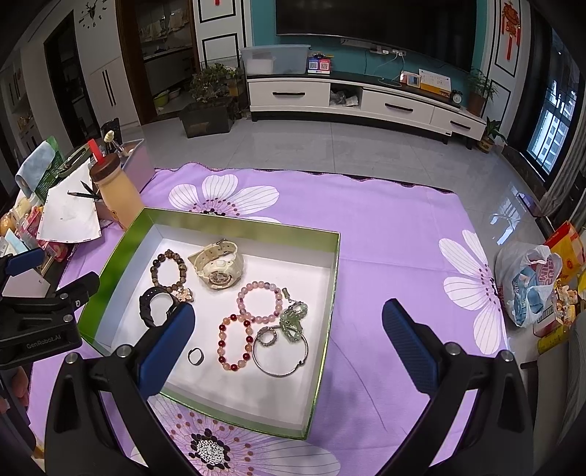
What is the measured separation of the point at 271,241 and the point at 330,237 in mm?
72

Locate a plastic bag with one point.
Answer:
[527,283]

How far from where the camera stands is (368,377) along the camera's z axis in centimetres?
20.5

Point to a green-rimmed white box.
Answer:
(331, 289)

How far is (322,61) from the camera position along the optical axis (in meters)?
1.261

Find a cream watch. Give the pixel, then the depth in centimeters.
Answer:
[219, 265], 25.2 centimeters

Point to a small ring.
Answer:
[195, 356]

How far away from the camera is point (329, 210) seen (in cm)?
36.7

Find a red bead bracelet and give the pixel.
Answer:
(234, 342)

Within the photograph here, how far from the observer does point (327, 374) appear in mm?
211

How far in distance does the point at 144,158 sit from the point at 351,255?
18.58 inches

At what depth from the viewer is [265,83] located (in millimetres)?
1345

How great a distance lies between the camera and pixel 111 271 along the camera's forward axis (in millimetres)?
224

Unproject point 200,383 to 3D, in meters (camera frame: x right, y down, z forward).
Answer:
(-0.100, 0.163, 0.201)

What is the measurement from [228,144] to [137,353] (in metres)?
1.562

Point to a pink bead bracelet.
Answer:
(260, 302)

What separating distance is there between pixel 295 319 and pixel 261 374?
0.075m

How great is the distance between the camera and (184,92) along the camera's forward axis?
8.925 ft

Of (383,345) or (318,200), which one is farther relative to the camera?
(318,200)

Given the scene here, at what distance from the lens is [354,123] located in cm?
156.3

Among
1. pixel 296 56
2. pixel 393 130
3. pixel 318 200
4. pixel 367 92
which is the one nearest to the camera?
pixel 318 200

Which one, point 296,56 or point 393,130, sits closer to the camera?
point 296,56

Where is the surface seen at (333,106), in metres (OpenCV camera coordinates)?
(0.325, -0.981, 1.460)
